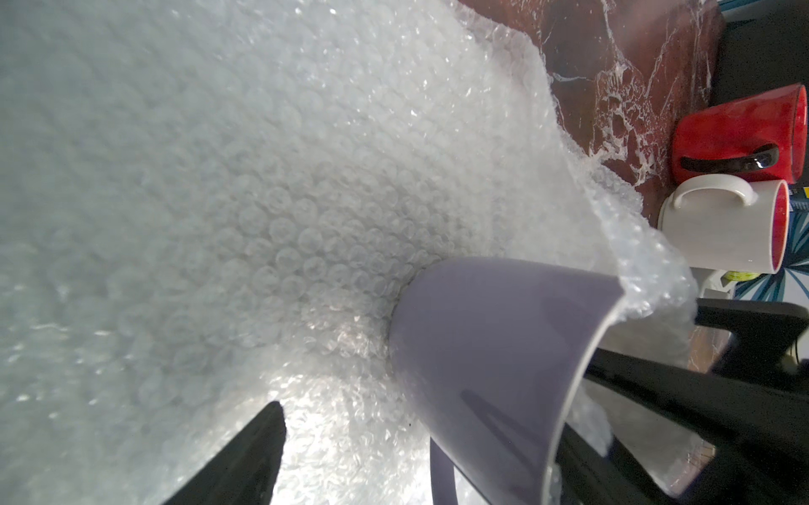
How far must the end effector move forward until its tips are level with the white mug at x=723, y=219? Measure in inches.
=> It's 7.7 inches.
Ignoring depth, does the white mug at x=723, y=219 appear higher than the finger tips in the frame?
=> Yes.
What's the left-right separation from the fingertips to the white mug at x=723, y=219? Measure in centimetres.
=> From here, 31.3 centimetres right.
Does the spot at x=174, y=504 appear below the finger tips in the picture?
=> Yes.
